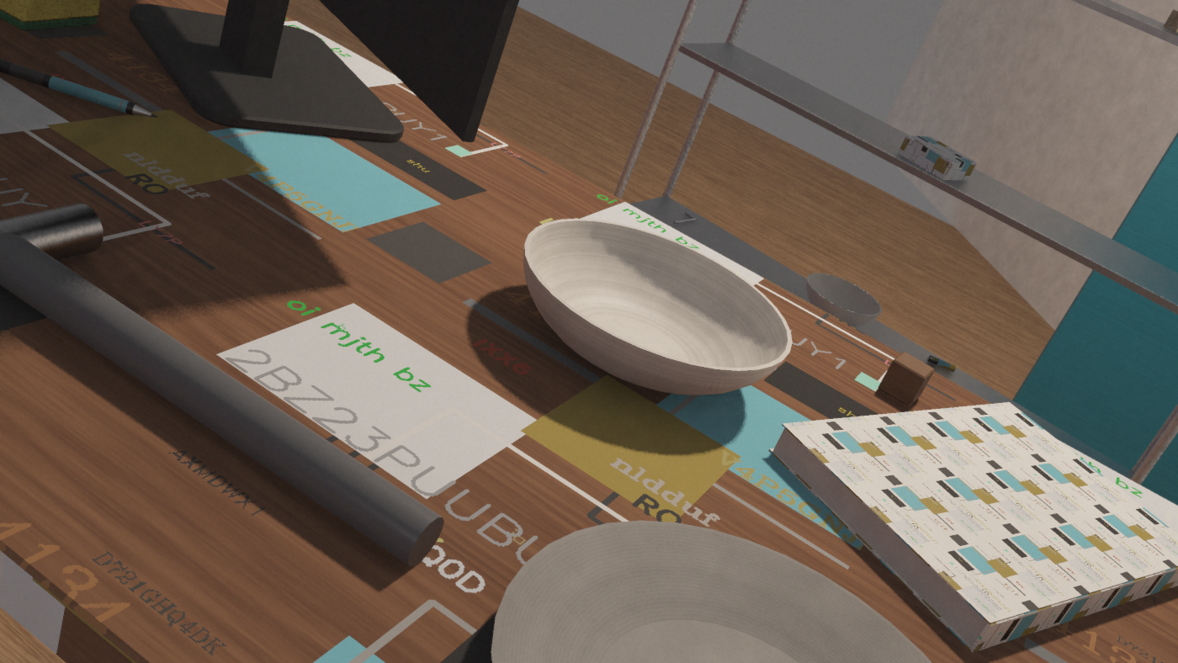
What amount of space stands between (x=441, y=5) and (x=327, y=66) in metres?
0.300

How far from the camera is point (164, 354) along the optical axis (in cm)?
52.8

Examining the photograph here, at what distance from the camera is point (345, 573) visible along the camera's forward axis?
481 mm

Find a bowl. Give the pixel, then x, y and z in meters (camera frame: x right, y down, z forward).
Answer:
[652, 308], at (0.044, -0.016, 0.794)

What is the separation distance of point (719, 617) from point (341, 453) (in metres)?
0.189

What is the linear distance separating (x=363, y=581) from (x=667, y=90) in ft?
15.873

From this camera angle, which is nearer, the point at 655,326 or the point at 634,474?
the point at 634,474

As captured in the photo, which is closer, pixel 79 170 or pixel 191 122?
pixel 79 170

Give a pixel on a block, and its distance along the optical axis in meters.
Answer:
(906,379), 0.816 meters

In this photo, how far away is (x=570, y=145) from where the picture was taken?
4.017m

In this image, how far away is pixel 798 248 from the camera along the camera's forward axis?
3.918 metres

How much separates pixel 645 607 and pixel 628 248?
0.338 meters

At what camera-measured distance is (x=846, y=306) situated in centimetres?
187.4

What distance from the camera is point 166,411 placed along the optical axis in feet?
1.742

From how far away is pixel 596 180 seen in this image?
380.5 cm

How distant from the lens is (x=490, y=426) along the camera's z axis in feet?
2.012

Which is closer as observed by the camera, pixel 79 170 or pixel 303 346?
pixel 303 346

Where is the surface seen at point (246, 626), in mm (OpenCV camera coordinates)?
(-131, 113, 438)

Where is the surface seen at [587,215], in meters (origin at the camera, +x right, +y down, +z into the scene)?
(-0.001, -0.093, 0.924)
